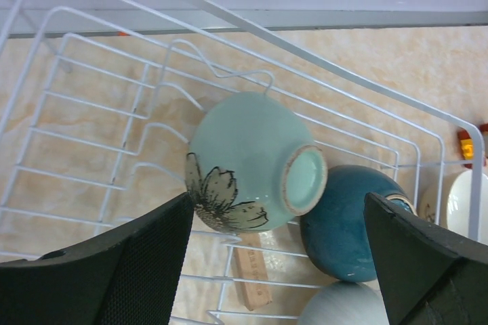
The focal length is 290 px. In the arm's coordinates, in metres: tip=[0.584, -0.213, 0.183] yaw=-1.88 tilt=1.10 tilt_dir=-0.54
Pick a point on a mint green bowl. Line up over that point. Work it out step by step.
Mint green bowl: at (256, 168)
Where the gripper would land: (244, 204)
Offset right in the picture: about 0.004 m
Offset up in the picture: about 0.023 m
Picture right, in the arm's axes = (cos(yaw), sin(yaw)) = (cos(-1.88), sin(-1.88)) = (-0.304, -0.953)
Picture up, in the arm's axes = (-sin(yaw), cos(yaw)) = (0.953, -0.304)
Move = offset right * picture right + offset up * picture up = 0.004 * (-0.304, -0.953) + 0.023 * (0.953, -0.304) = (0.021, -0.011) m
Goal = tip + move = (0.584, -0.213) + (0.021, -0.011) = (0.605, -0.224) m
Distance to move = sqrt(0.021^2 + (-0.011)^2) = 0.024 m
Lined up before moving (within 0.02 m)? 0.024 >= 0.02, so no
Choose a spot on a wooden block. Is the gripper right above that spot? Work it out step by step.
Wooden block: at (251, 264)
Where the gripper would land: (244, 204)
Offset right in the picture: about 0.039 m
Offset up in the picture: about -0.054 m
Picture right, in the arm's axes = (cos(yaw), sin(yaw)) = (cos(-1.88), sin(-1.88)) = (-0.304, -0.953)
Picture up, in the arm's axes = (-sin(yaw), cos(yaw)) = (0.953, -0.304)
Move = offset right * picture right + offset up * picture up = 0.039 * (-0.304, -0.953) + (-0.054) * (0.953, -0.304) = (-0.063, -0.021) m
Goal = tip + move = (0.584, -0.213) + (-0.063, -0.021) = (0.521, -0.234) m
Distance to move = sqrt((-0.063)^2 + (-0.021)^2) = 0.066 m
Lined up (within 0.02 m)? 0.066 >= 0.02, so no
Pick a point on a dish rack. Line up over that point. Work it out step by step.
Dish rack: at (150, 82)
Where the gripper would land: (244, 204)
Offset right in the picture: about -0.065 m
Offset up in the picture: about 0.115 m
Picture right, in the arm's axes = (cos(yaw), sin(yaw)) = (cos(-1.88), sin(-1.88)) = (-0.304, -0.953)
Picture up, in the arm's axes = (-sin(yaw), cos(yaw)) = (0.953, -0.304)
Move = offset right * picture right + offset up * picture up = -0.065 * (-0.304, -0.953) + 0.115 * (0.953, -0.304) = (0.129, 0.027) m
Goal = tip + move = (0.584, -0.213) + (0.129, 0.027) = (0.713, -0.186) m
Distance to move = sqrt(0.129^2 + 0.027^2) = 0.132 m
Lined up before moving (within 0.02 m)? 0.132 >= 0.02, so no
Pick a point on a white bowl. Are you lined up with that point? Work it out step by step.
White bowl: at (456, 187)
Where the gripper would land: (244, 204)
Offset right in the picture: about 0.288 m
Offset up in the picture: about 0.028 m
Picture right, in the arm's axes = (cos(yaw), sin(yaw)) = (cos(-1.88), sin(-1.88)) = (-0.304, -0.953)
Picture up, in the arm's axes = (-sin(yaw), cos(yaw)) = (0.953, -0.304)
Move = offset right * picture right + offset up * picture up = 0.288 * (-0.304, -0.953) + 0.028 * (0.953, -0.304) = (-0.061, -0.283) m
Goal = tip + move = (0.584, -0.213) + (-0.061, -0.283) = (0.523, -0.496) m
Distance to move = sqrt((-0.061)^2 + (-0.283)^2) = 0.289 m
Lined up (within 0.02 m)? 0.289 >= 0.02, so no
